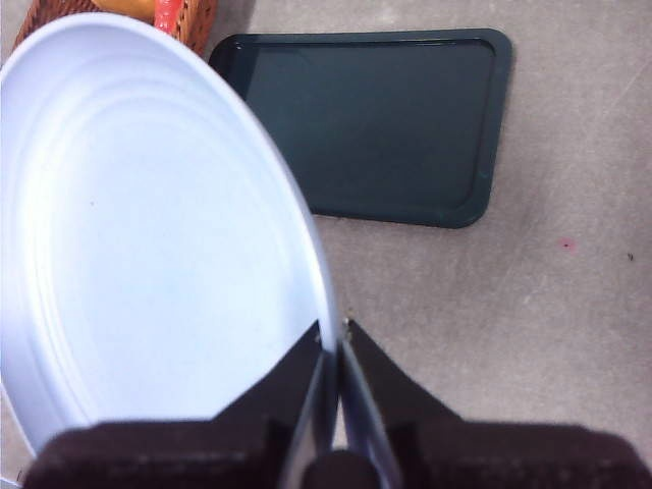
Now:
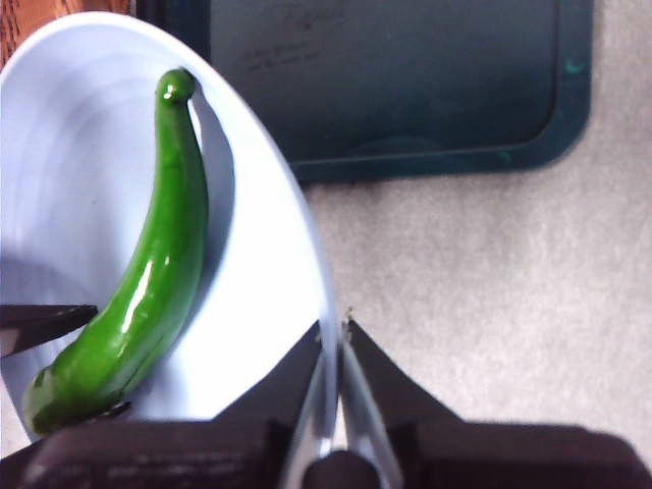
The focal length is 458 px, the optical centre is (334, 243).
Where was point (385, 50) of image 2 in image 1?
[378, 143]
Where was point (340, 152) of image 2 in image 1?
[335, 196]
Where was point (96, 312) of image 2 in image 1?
hidden
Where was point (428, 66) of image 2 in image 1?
[402, 158]
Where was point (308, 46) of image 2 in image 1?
[327, 129]
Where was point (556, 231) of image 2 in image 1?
[462, 264]
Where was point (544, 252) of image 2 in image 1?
[453, 275]
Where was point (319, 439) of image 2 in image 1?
moved
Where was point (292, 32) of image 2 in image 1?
[319, 119]
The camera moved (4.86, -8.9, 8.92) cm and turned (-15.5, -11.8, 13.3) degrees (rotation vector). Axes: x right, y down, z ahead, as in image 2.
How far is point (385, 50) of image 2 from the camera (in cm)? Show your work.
In image 1: (378, 143)
Lens distortion: small
Corrected for the turn = (378, 143) rotated by (15.5, 11.8, -13.3) degrees = (442, -26)
Parallax in y = -26 − 50 = -76 px
Pixels from centre = -26 − 243 = -269 px
Depth = (focal length × move down − pixels from centre × move ahead) ÷ parallax = (458 × (-8.9) − (-269) × 8.92) ÷ (-76) = (-4076.2 − (-2399.48)) ÷ (-76) = -1676.72 ÷ (-76) = 22.1 cm
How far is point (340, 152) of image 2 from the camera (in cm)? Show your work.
In image 1: (335, 196)
Lens distortion: small
Corrected for the turn = (335, 196) rotated by (15.5, 11.8, -13.3) degrees = (407, 52)
Parallax in y = 52 − 152 = -100 px
Pixels from centre = 52 − 243 = -191 px
Depth = (focal length × move down − pixels from centre × move ahead) ÷ parallax = (458 × (-8.9) − (-191) × 8.92) ÷ (-100) = (-4076.2 − (-1703.72)) ÷ (-100) = -2372.48 ÷ (-100) = 23.7 cm
